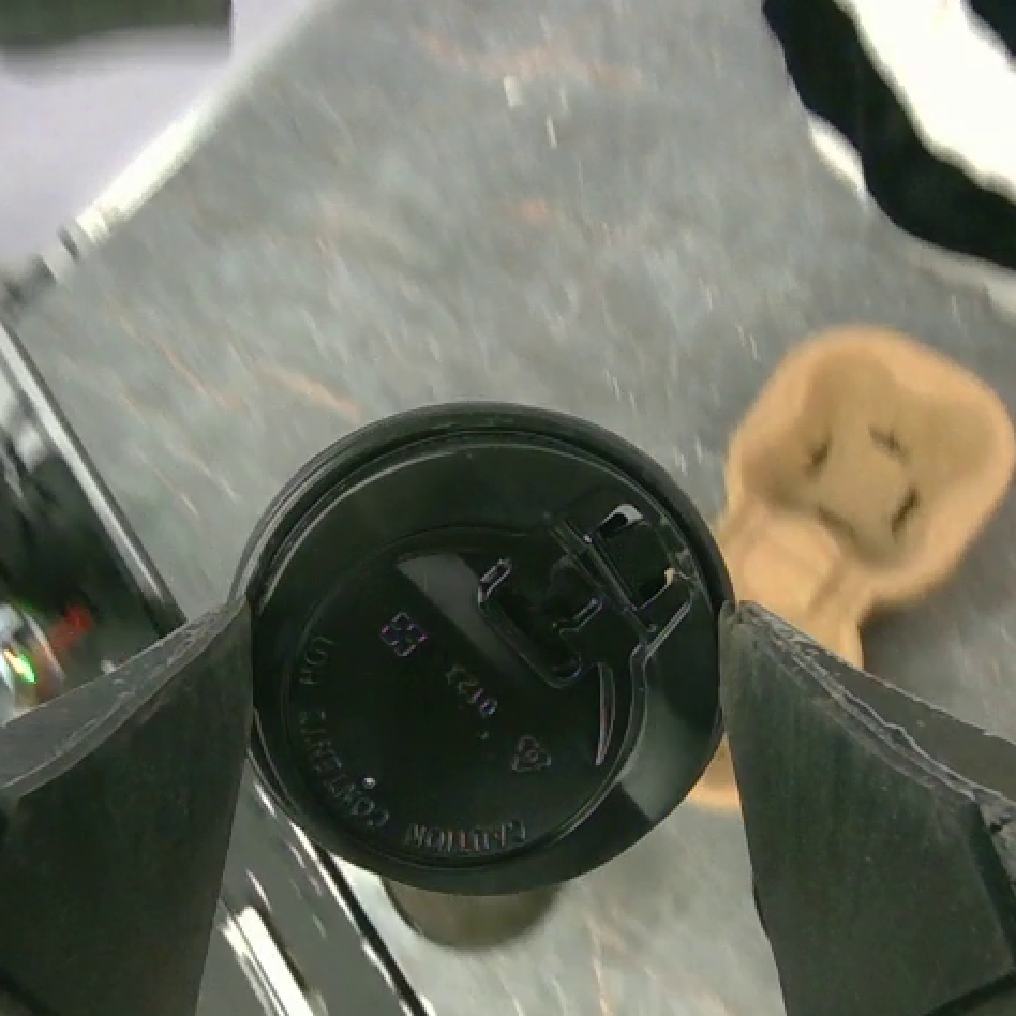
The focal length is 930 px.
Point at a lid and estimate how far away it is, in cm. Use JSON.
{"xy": [485, 579], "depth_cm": 15.1}
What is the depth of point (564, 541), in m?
0.151
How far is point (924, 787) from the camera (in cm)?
7.7
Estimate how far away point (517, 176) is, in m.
0.587
